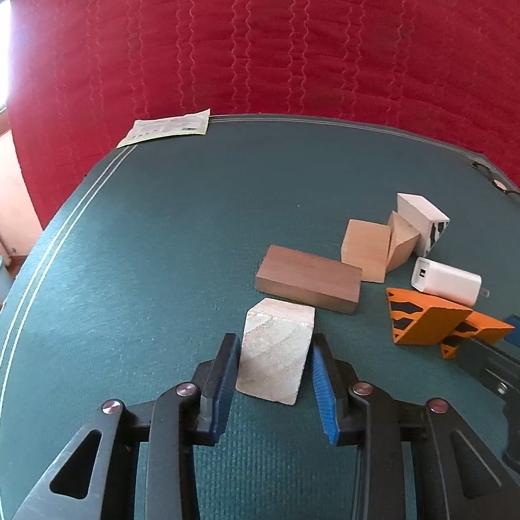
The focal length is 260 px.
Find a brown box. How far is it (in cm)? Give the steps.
Position in the image: (292, 274)
Edges: (260, 266), (359, 292)
Span in pixels = √((359 - 260)² + (292 - 266)²) = 102 px
True span ≈ 5.9 cm
Distance from the camera = focal length · true span / span in pixels = 260 · 5.9 / 102 = 15.0 cm
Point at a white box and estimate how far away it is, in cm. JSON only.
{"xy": [422, 214], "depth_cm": 13.9}
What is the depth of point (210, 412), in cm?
6.9
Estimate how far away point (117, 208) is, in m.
0.208
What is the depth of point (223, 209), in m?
0.207
